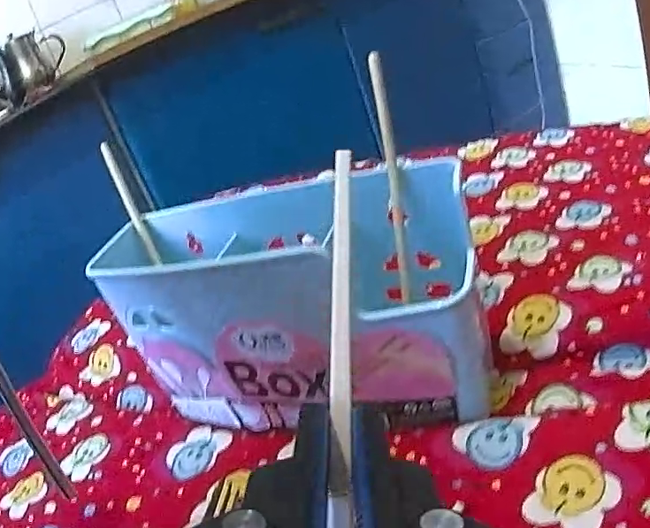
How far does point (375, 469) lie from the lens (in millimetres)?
89

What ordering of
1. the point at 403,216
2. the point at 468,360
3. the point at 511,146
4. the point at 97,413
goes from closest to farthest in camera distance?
the point at 468,360, the point at 403,216, the point at 97,413, the point at 511,146

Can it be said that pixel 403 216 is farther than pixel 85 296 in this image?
No

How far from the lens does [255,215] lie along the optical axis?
28.5 cm

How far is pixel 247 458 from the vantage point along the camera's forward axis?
0.884 ft

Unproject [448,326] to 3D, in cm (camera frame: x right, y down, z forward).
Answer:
(5.1, 2.6, 21.8)

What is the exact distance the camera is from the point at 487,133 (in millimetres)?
1307

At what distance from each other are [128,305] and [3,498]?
180mm

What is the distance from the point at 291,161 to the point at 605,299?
768 mm

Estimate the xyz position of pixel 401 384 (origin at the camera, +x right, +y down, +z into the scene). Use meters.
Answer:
(0.034, 0.054, 0.240)

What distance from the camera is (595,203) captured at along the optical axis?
0.352 metres

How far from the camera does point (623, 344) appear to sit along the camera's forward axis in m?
0.254

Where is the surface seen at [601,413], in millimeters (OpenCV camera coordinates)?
(122, 65, 210)

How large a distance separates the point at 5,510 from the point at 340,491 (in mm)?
297

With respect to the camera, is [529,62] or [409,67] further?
[529,62]

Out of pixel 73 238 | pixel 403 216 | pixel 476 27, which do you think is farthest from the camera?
pixel 476 27

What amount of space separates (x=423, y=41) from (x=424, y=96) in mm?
126

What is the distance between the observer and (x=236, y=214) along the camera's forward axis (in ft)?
0.947

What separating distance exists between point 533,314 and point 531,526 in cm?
12.9

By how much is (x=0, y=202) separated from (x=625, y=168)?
2.521ft

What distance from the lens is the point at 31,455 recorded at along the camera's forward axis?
0.327 m

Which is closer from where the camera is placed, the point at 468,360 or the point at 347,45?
the point at 468,360

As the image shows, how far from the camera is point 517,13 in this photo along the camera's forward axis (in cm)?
128.6
